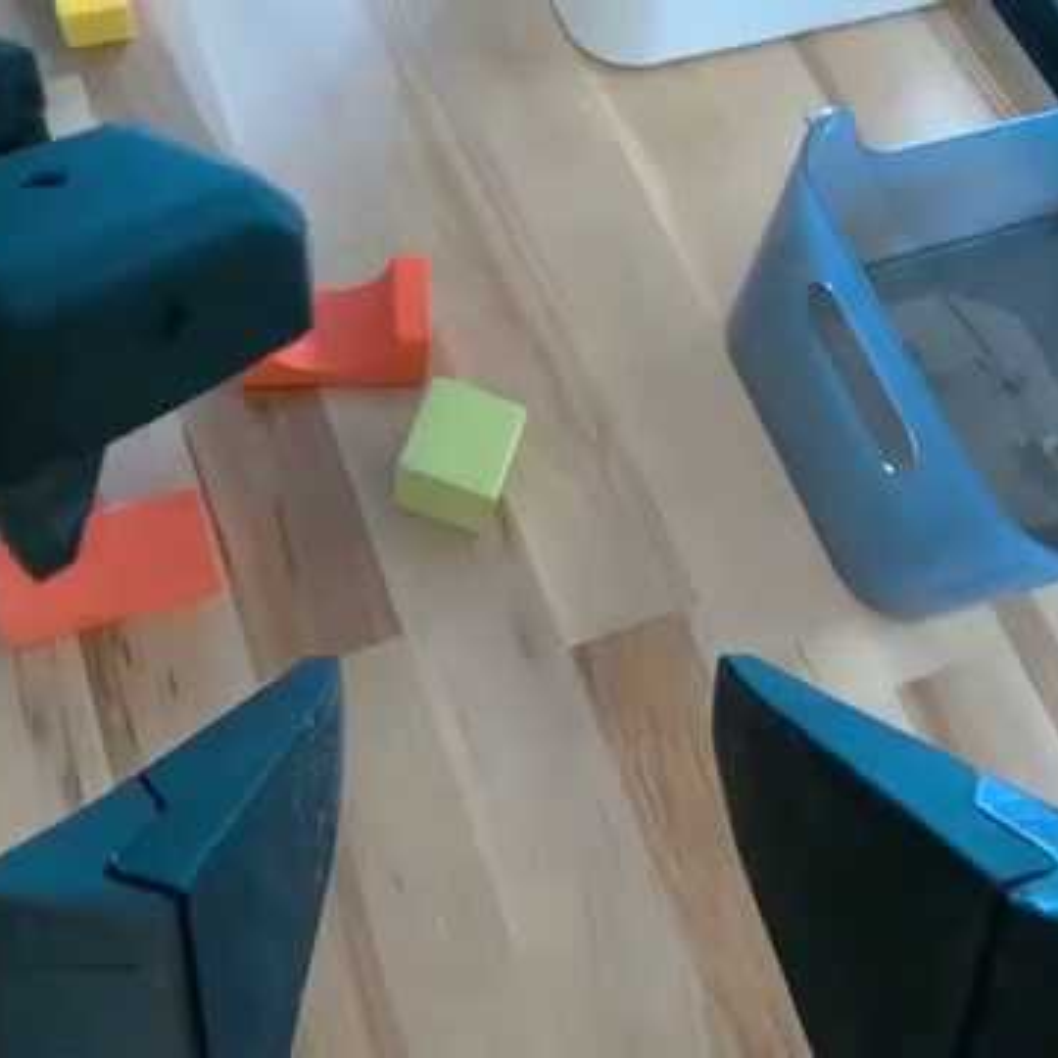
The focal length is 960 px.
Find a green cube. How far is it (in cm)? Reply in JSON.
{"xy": [462, 456], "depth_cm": 27.0}
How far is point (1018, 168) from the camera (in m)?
0.324
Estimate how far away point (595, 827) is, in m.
0.266
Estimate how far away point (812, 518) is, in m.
0.306
